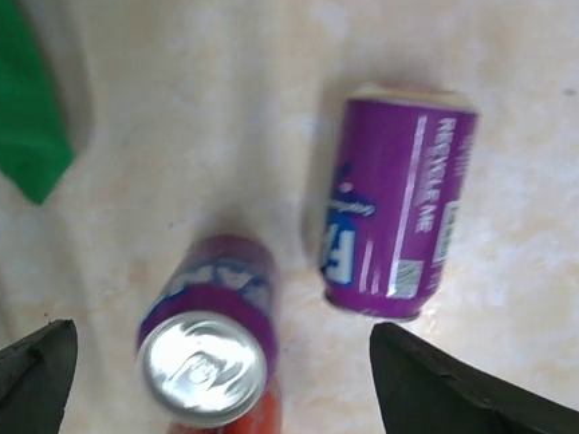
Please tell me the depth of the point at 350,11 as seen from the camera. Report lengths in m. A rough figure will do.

0.30 meters

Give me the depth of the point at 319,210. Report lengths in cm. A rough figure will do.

32 centimeters

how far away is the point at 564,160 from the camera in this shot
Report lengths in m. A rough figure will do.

0.31 meters

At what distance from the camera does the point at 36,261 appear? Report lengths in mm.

327 millimeters

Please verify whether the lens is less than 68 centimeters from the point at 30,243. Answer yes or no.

yes

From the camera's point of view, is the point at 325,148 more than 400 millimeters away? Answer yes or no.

no

